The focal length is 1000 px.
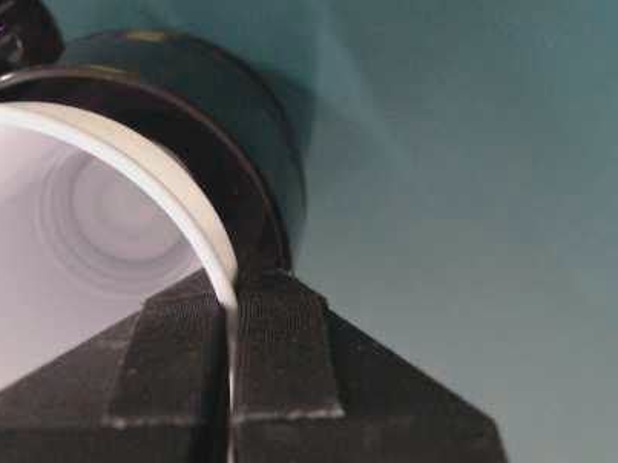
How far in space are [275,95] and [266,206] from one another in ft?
0.195

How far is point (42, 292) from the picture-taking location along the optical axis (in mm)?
182

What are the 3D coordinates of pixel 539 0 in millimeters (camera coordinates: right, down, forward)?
(50, -50, 222)

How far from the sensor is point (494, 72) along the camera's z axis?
0.228m

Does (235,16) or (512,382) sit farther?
(512,382)

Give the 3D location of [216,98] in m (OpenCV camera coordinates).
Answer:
(-0.017, -0.024, 0.184)

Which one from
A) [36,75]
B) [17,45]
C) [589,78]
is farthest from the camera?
[589,78]

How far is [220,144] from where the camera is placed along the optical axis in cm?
17.3

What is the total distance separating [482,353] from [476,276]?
0.069 ft

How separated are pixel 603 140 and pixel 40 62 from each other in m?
0.126

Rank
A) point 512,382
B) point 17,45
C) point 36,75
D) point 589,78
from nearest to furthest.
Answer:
point 36,75 < point 17,45 < point 589,78 < point 512,382

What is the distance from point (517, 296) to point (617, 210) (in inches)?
1.22

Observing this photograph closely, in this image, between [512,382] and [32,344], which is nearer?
[32,344]

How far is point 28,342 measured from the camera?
0.178 meters

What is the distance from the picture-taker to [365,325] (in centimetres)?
25.1

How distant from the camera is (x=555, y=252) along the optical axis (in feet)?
0.792

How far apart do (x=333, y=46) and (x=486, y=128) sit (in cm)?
4.0

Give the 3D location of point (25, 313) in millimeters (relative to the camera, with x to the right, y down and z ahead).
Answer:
(-52, 15, 179)

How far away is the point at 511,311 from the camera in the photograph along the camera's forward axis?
247 millimetres

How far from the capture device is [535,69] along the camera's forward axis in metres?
0.227

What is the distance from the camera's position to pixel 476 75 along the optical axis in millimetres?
229

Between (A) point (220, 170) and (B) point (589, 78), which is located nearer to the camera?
(A) point (220, 170)

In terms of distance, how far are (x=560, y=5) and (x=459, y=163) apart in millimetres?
41
